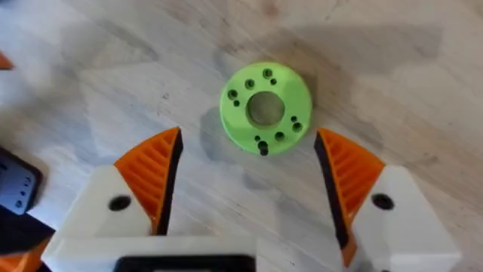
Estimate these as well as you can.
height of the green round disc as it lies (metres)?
Approx. 0.021 m.
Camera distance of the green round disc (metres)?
Approx. 0.260 m.
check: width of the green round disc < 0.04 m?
No.
